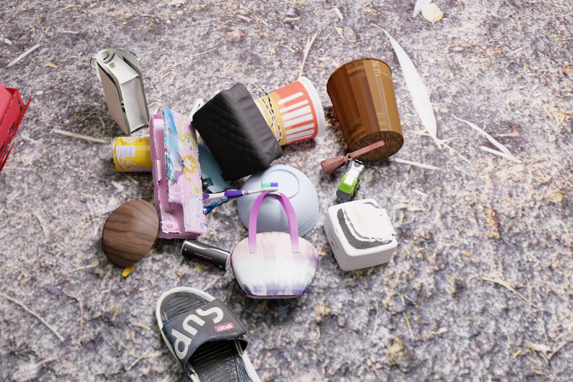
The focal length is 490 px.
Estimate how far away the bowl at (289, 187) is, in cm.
86.5
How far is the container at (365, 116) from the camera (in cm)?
96.1
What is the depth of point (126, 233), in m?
0.795
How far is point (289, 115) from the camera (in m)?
0.897
